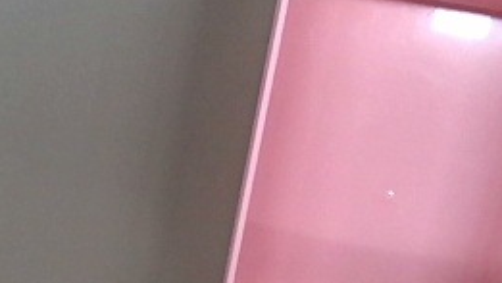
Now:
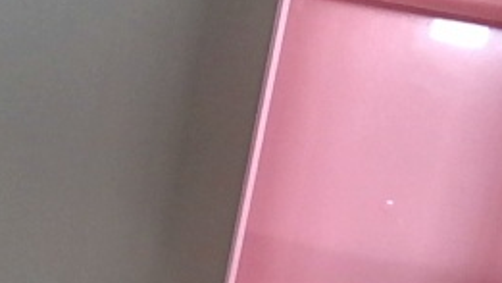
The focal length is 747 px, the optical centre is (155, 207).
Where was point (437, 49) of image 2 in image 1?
[438, 39]
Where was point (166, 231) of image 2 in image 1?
[166, 223]
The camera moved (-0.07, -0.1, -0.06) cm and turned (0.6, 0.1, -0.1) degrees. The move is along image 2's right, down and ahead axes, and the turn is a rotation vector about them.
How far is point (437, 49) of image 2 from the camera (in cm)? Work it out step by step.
In image 1: (438, 39)
Lens distortion: small
Corrected for the turn = (438, 39) rotated by (-0.6, -0.1, 0.1) degrees = (436, 48)
Disparity in x = 436 − 437 = -1 px, too small to triangulate
Depth ≈ 54.8 cm
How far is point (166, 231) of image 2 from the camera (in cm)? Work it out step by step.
In image 1: (166, 223)
Lens distortion: small
Corrected for the turn = (166, 223) rotated by (-0.6, -0.1, 0.1) degrees = (165, 231)
Disparity in x = 165 − 166 = -1 px, too small to triangulate
Depth ≈ 58.6 cm
